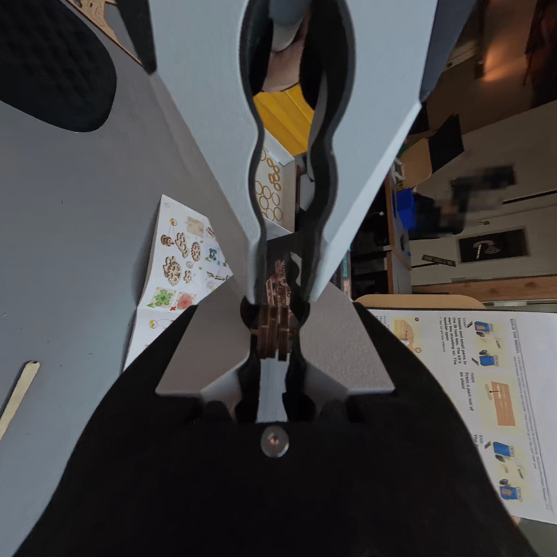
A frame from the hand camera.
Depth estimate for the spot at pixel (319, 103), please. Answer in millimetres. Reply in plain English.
Looking through the camera, the spot at pixel (319, 103) is about 80 millimetres away.
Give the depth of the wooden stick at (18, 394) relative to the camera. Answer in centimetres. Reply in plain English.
From the viewpoint of this photo, the wooden stick at (18, 394) is 19.2 centimetres away.
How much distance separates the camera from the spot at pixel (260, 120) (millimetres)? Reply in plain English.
The z-distance from the camera to the spot at pixel (260, 120) is 58 millimetres.
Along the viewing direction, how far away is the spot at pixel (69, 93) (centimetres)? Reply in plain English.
The spot at pixel (69, 93) appears at a camera distance of 23.0 centimetres.
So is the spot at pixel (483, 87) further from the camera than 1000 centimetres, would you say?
no
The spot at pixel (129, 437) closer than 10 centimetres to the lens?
yes
